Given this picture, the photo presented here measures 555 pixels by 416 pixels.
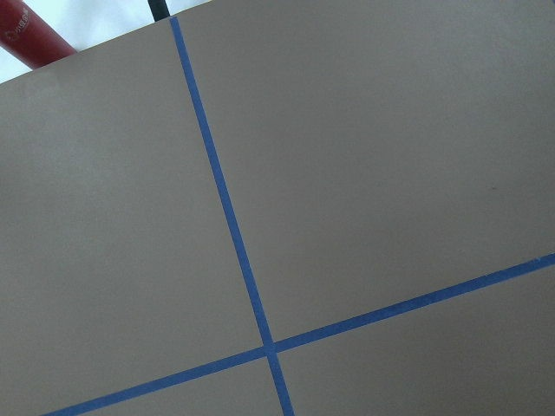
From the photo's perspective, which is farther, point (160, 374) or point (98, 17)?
point (98, 17)

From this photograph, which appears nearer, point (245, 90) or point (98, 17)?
point (245, 90)

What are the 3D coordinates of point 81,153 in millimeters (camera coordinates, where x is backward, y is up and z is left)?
(-464, 65, 226)

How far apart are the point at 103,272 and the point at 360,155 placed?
300 mm

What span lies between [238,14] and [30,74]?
0.267 metres

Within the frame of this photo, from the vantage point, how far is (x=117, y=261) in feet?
1.423

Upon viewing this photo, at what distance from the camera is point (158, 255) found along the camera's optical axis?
1.406 ft

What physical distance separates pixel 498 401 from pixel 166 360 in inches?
12.33

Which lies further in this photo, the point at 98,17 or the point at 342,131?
the point at 98,17

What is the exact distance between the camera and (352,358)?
38.3cm

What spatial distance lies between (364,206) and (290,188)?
0.258ft

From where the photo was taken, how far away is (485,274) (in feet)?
1.248

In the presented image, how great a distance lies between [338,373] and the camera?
0.382 metres

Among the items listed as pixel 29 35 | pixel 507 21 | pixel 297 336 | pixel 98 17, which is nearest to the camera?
pixel 297 336

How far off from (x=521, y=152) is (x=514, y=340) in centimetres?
17.9

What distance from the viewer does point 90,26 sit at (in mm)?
609

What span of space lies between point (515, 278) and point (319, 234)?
0.187m

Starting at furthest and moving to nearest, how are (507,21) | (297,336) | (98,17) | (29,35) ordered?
(98,17) > (29,35) > (507,21) > (297,336)

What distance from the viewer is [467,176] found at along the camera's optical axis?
15.72 inches

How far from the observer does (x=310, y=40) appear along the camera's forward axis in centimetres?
45.1

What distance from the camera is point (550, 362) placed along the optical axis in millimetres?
359

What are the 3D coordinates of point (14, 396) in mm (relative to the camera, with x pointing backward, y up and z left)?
(-422, -197, 278)

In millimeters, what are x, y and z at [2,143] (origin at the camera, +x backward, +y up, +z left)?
(-483, 81, 331)
